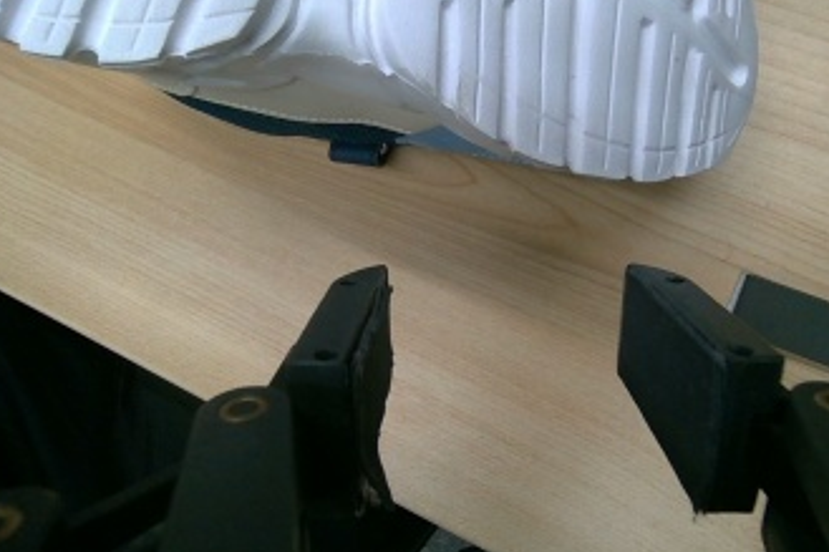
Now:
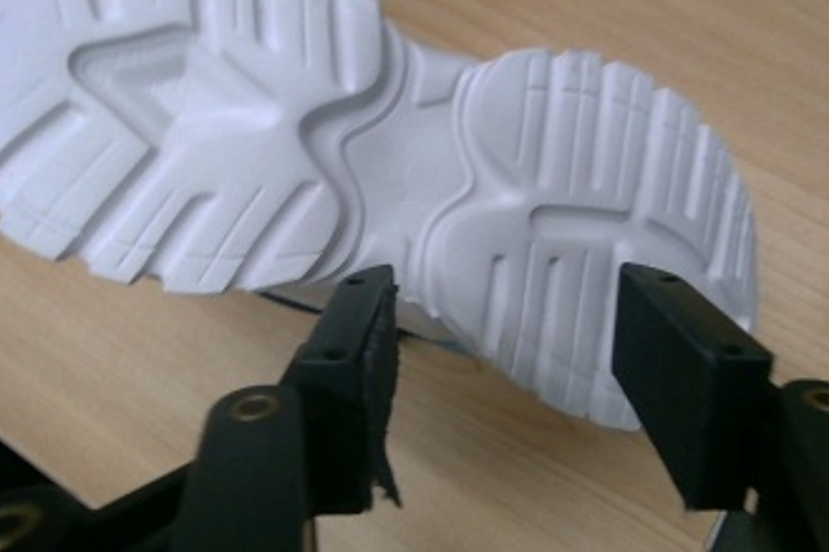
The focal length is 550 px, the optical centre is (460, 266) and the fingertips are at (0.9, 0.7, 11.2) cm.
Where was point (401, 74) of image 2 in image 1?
out of view
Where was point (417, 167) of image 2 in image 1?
out of view
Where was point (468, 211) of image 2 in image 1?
out of view
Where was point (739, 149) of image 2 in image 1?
out of view
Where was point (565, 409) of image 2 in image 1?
[541, 157]
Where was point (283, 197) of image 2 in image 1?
out of view
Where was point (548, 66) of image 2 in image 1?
out of view
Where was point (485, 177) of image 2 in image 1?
out of view
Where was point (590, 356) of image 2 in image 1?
[561, 104]
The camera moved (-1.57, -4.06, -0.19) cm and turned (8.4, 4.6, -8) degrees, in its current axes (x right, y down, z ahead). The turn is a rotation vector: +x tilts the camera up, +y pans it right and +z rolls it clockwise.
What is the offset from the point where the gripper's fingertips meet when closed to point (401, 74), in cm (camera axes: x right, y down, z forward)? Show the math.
Match in image 1: out of view, so can't triangulate
Estimated depth ≈ 13.5 cm
Right of the camera = (x - centre x) * depth / focal length = (401 - 460) * 13.5 / 550 = -1.4 cm
Down from the camera = (y - centre y) * depth / focal length = (74 - 266) * 13.5 / 550 = -4.7 cm
From the fingertips = (right, down, depth) - fingertips = (-1.4, -4.7, 13.5) - (0.9, 0.7, 11.2) = (-2.3, -5.4, 2.3) cm
Is that point where the fingertips would close? no
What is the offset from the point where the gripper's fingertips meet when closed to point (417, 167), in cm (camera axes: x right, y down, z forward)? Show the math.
Match in image 1: out of view, so can't triangulate
Estimated depth ≈ 13.7 cm
Right of the camera = (x - centre x) * depth / focal length = (417 - 460) * 13.7 / 550 = -1.1 cm
Down from the camera = (y - centre y) * depth / focal length = (167 - 266) * 13.7 / 550 = -2.5 cm
From the fingertips = (right, down, depth) - fingertips = (-1.1, -2.5, 13.7) - (0.9, 0.7, 11.2) = (-2.0, -3.2, 2.5) cm
Is that point where the fingertips would close? no
